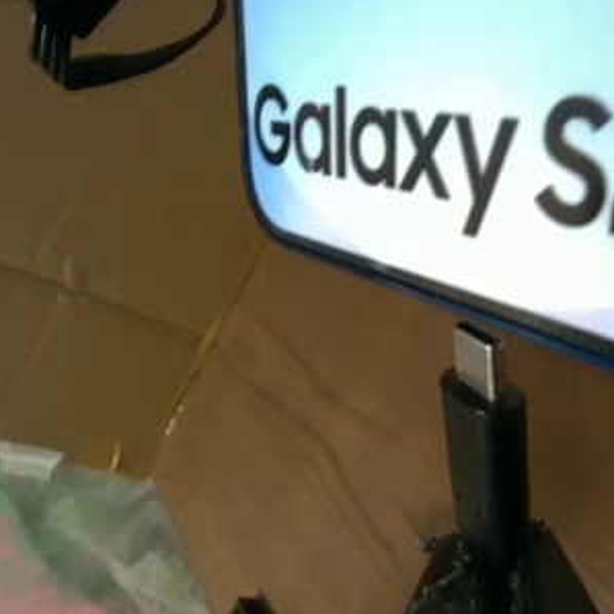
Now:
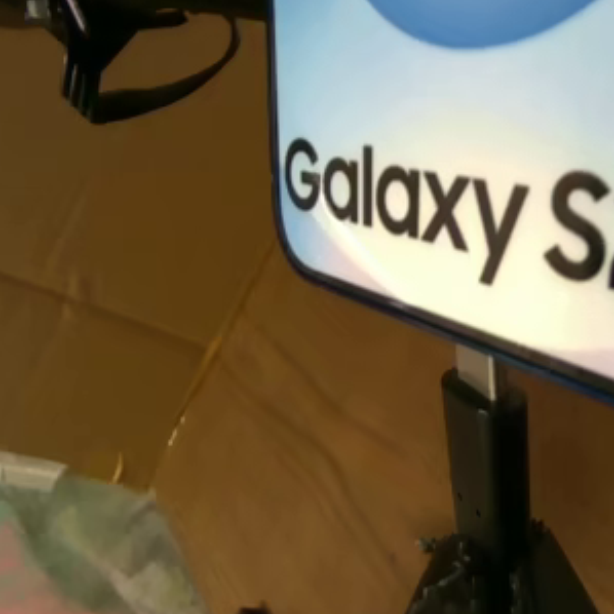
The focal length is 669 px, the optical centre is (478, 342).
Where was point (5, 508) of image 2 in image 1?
[1, 496]
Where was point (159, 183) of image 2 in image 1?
[154, 169]
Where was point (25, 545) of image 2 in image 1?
[22, 534]
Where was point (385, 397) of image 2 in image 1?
[383, 384]
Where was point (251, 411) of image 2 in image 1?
[248, 399]
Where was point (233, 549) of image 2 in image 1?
[230, 538]
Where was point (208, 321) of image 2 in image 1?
[205, 309]
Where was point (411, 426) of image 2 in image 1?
[410, 413]
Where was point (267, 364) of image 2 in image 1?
[265, 352]
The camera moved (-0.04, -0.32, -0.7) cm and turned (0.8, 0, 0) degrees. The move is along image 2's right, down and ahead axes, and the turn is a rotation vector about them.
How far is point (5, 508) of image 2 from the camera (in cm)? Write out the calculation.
In image 1: (1, 496)
Lens distortion: too large to triangulate
Depth ~ 79.2 cm
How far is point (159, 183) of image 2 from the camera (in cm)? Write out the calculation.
In image 1: (154, 169)
Lens distortion: small
Corrected for the turn = (154, 169) rotated by (-0.8, 0, 0) degrees = (155, 179)
Disparity in x = 155 - 159 = -4 px, too small to triangulate
Depth ~ 77.1 cm
